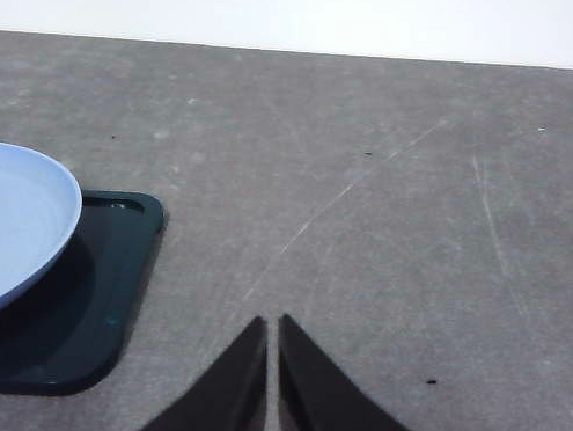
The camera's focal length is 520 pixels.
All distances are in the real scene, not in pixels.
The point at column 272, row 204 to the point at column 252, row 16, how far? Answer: 36.4 centimeters.
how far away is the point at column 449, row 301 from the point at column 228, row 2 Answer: 48.5 centimeters.
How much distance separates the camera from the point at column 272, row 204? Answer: 38.0 centimeters.
